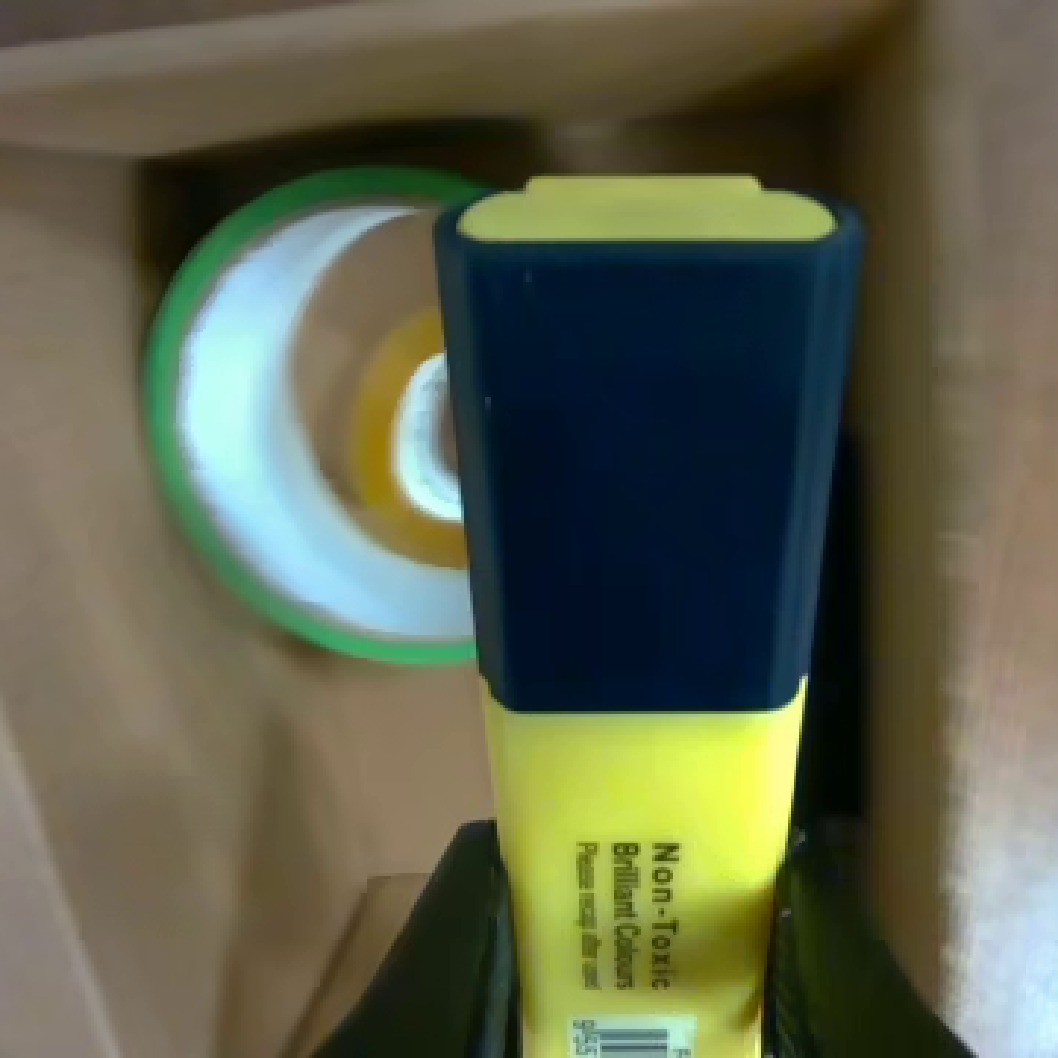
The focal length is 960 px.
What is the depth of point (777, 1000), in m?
0.078
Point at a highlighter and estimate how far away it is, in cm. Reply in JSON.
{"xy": [645, 292], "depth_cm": 5.9}
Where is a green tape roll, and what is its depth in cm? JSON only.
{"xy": [371, 603], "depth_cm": 19.5}
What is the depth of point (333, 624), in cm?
18.5
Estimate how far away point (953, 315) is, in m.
0.207
